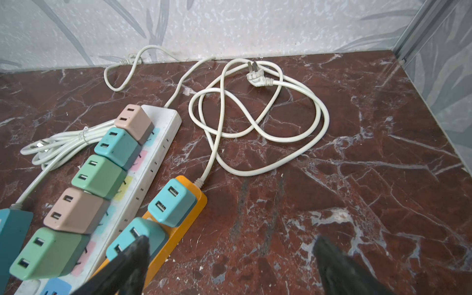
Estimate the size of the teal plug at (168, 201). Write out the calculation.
Actual span ~ 4.2 cm
Edges: (158, 192), (185, 216)
Span in pixels = sqrt((185 - 158)**2 + (216 - 192)**2) = 36 px
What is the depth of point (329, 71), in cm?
34.6
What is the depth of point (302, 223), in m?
0.218
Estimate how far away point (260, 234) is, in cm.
21.7
